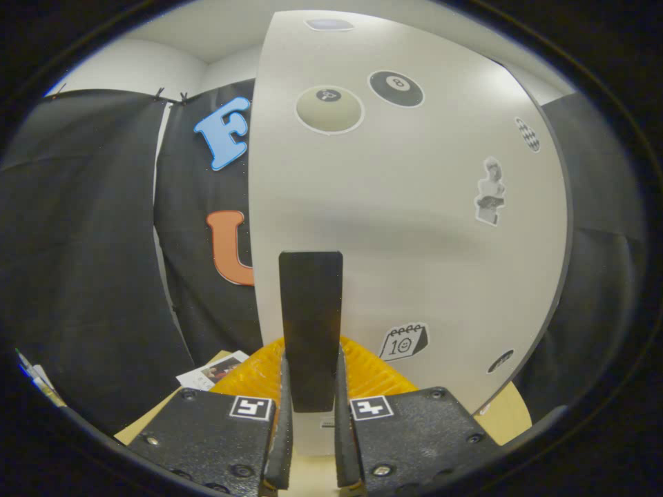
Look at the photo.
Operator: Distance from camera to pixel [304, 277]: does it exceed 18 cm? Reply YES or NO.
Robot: NO
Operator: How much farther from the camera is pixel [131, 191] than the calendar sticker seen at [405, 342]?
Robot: 50.9 cm
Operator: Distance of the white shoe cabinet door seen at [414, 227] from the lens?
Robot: 15.2 cm
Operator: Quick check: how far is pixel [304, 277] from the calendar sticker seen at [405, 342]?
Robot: 12.2 cm
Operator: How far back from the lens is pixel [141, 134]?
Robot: 66.0 cm
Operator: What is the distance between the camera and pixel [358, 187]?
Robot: 14.8 cm
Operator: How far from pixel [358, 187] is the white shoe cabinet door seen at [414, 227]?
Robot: 5.1 cm
